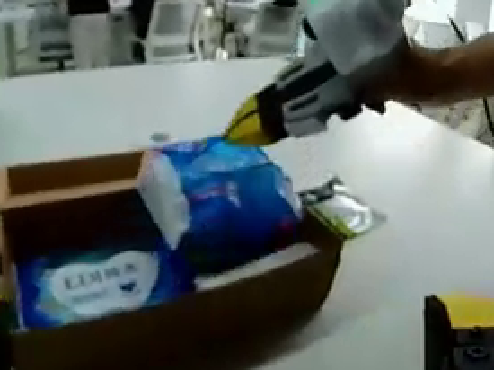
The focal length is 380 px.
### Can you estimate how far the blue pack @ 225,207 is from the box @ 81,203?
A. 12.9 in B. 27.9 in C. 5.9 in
C. 5.9 in

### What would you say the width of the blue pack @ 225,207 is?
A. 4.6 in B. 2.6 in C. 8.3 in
A. 4.6 in

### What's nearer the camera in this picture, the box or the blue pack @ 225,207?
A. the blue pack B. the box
A. the blue pack

